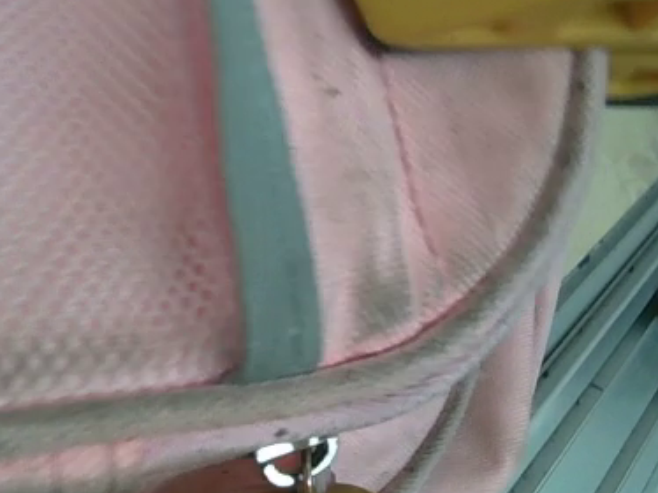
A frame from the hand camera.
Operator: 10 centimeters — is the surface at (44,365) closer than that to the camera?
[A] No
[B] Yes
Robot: [B]
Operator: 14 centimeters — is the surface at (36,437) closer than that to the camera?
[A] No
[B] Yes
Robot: [B]
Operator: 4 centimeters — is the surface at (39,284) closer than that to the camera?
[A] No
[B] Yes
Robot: [A]
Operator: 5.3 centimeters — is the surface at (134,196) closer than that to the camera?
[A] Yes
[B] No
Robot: [B]
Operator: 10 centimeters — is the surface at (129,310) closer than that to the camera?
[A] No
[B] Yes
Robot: [B]
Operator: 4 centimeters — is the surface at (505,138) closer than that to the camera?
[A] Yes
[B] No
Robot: [B]
